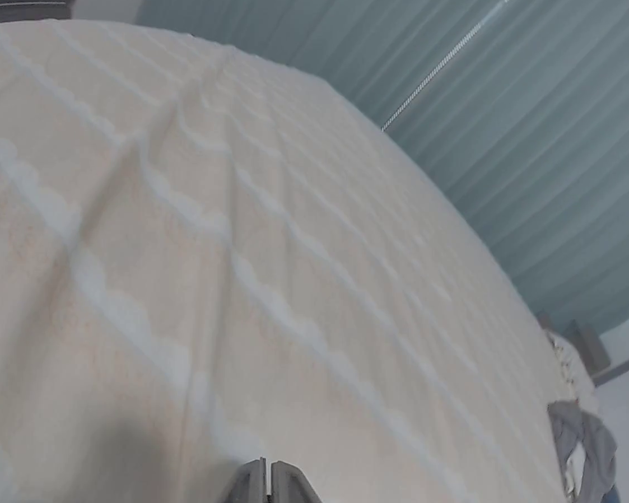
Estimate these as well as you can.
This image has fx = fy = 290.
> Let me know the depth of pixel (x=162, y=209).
0.154 m
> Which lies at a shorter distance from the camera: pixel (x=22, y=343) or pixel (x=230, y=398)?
pixel (x=22, y=343)
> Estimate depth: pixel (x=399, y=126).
1.340 m
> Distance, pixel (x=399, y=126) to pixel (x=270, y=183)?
1.284 m
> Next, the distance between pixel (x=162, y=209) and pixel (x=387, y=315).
0.187 m
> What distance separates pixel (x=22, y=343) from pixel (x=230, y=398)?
0.086 m
